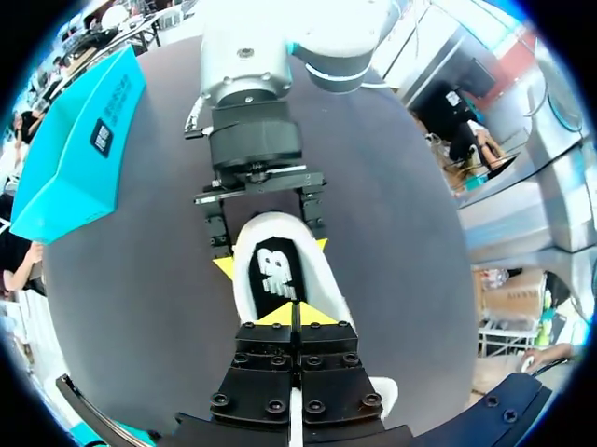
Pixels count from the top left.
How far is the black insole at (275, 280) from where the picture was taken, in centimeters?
About 19.6 centimeters from the camera.
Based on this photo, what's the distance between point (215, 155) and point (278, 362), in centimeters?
Just about 11.8 centimeters.
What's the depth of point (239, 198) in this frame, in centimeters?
Depth: 25.6 centimeters.
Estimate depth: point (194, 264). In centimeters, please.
Looks like 22.5 centimeters.
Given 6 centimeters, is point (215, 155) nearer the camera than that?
nope
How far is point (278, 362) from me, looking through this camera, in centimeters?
Estimated at 6.6 centimeters.
